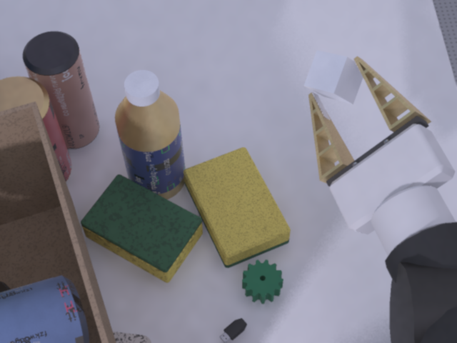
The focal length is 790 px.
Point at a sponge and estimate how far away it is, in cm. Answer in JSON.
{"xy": [236, 207], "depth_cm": 76.7}
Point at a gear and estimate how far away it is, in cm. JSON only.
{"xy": [262, 281], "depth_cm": 73.7}
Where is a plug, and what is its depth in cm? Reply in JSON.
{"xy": [233, 330], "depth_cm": 72.4}
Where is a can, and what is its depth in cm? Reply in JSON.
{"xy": [63, 85], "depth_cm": 74.0}
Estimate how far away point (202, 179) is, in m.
0.784
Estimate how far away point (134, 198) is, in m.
0.768
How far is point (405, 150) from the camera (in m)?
0.649
